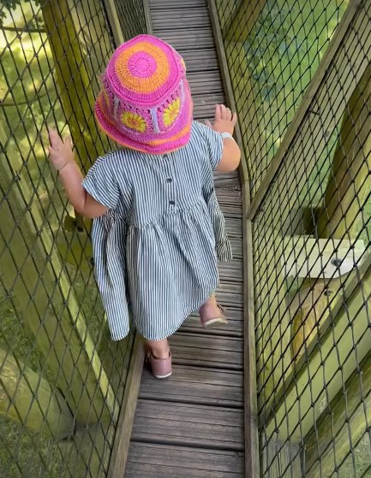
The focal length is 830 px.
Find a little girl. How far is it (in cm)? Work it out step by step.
Location: (154, 197)
Opposite edges: (144, 35), (162, 376)
Size in the image = sqrt((162 - 144)^2 + (376 - 35)^2) = 341 px
Physical size ≈ 75.6 cm
Distance = focal length * physical size / size in the image = 830 * 75.6 / 341 = 184.0 cm
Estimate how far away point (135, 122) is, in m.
1.622
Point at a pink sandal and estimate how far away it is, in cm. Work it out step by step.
Location: (159, 365)
Opposite edges: (146, 352), (170, 375)
Size in the image = sqrt((170 - 146)^2 + (375 - 352)^2) = 33 px
Physical size ≈ 8.6 cm
Distance = focal length * physical size / size in the image = 830 * 8.6 / 33 = 216.3 cm
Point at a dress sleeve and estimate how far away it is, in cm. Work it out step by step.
Location: (102, 183)
Opposite edges: (97, 159), (109, 208)
Size in the image = sqrt((109 - 97)^2 + (208 - 159)^2) = 50 px
Physical size ≈ 10.5 cm
Distance = focal length * physical size / size in the image = 830 * 10.5 / 50 = 174.3 cm
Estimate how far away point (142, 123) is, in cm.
162.1
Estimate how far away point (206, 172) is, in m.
1.877
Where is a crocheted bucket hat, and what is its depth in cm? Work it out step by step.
Location: (146, 97)
Opposite edges: (138, 36), (152, 153)
Size in the image = sqrt((152 - 138)^2 + (153 - 36)^2) = 118 px
Physical size ≈ 22.9 cm
Distance = focal length * physical size / size in the image = 830 * 22.9 / 118 = 161.1 cm
